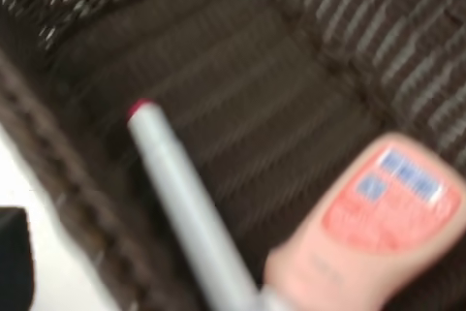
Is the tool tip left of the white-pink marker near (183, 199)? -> No.
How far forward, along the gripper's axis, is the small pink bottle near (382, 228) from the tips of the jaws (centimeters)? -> 10.7 cm.
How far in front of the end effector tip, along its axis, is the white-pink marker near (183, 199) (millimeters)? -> 113 mm.
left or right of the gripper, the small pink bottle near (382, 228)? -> Right.
